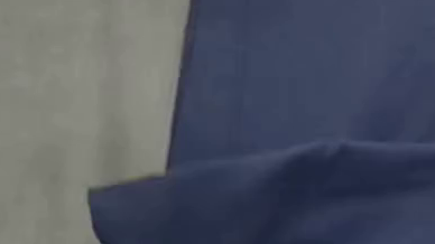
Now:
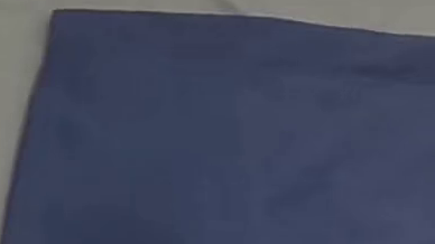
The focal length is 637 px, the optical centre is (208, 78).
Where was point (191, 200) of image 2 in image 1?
out of view
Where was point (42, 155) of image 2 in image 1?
out of view
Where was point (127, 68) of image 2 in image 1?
out of view
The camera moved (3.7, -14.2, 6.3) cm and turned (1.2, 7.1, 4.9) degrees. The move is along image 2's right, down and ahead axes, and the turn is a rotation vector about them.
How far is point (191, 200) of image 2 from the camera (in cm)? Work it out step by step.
Match in image 1: out of view, so can't triangulate
Depth by eye: about 27.5 cm
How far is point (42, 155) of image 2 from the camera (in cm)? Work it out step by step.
Match in image 1: out of view, so can't triangulate
Depth by eye: about 28.4 cm
